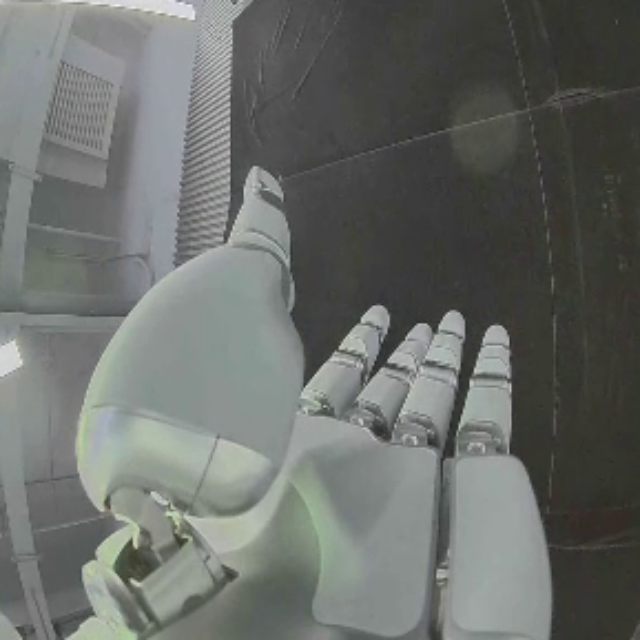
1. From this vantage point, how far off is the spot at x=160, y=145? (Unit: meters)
1.56 m
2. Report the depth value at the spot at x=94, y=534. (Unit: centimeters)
174 cm
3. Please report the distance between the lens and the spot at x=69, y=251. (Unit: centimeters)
148 cm
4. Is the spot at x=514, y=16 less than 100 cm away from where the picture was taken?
yes
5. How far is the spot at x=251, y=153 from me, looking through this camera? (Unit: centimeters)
106 cm
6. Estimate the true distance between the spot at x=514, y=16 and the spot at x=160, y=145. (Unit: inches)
74 in
